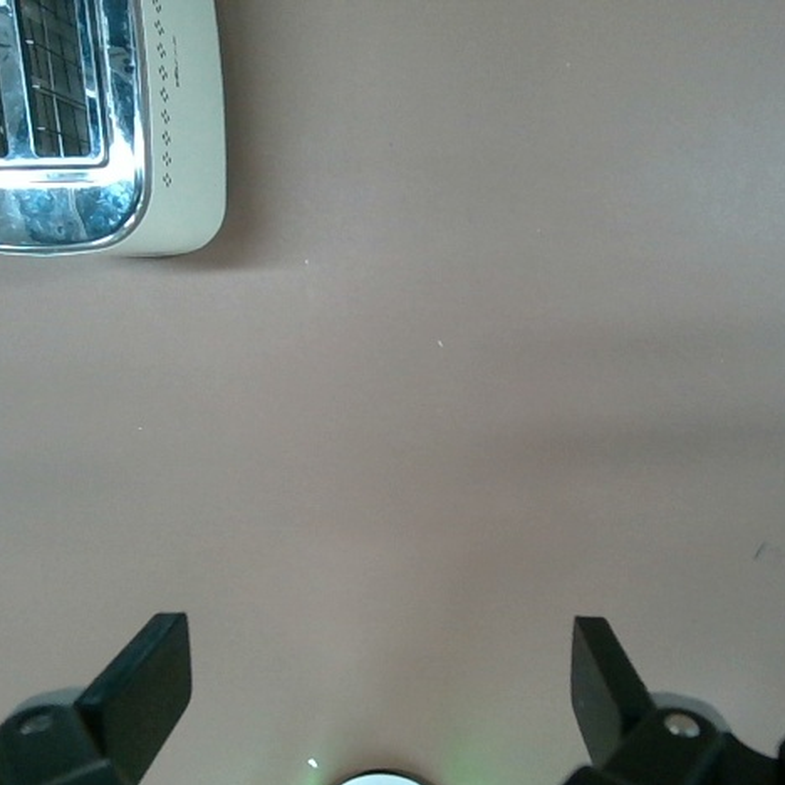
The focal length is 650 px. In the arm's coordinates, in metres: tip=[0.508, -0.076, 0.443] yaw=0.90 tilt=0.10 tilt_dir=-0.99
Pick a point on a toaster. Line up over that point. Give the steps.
Toaster: pixel (64, 121)
Going straight down, the gripper lands at: (425, 388)
Gap right in the image ≈ -0.235 m
Gap up in the image ≈ 0.207 m
Image right, in the arm's axes = (cos(yaw), sin(yaw)) = (cos(0.90), sin(0.90)) = (0.622, 0.783)
Image up, in the arm's axes = (-sin(yaw), cos(yaw)) = (-0.783, 0.622)
Move = gap right · image right + gap up · image up = -0.235 · (0.622, 0.783) + 0.207 · (-0.783, 0.622) = (-0.308, -0.055) m
Goal = tip + move = (0.508, -0.076) + (-0.308, -0.055) = (0.200, -0.131) m
Length of the move = √((-0.308)² + (-0.055)²) = 0.313 m
Lined up already (within 0.02 m)? 0.313 ≥ 0.02, so no
